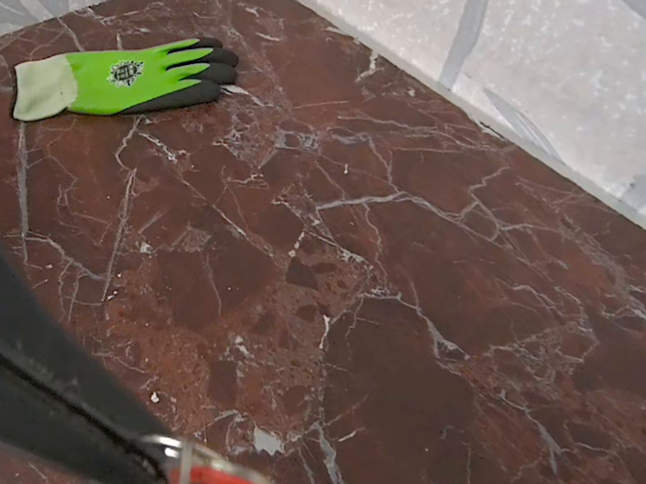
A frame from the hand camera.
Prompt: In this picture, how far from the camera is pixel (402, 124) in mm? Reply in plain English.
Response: Approximately 623 mm.

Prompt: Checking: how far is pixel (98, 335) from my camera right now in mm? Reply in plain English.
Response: Close to 420 mm.

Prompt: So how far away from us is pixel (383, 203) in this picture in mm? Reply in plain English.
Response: Somewhere near 550 mm.

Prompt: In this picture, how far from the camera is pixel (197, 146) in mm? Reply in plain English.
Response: Approximately 560 mm.

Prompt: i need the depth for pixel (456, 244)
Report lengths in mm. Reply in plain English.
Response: That's 534 mm.

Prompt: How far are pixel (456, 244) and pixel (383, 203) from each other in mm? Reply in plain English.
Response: 66 mm or so.

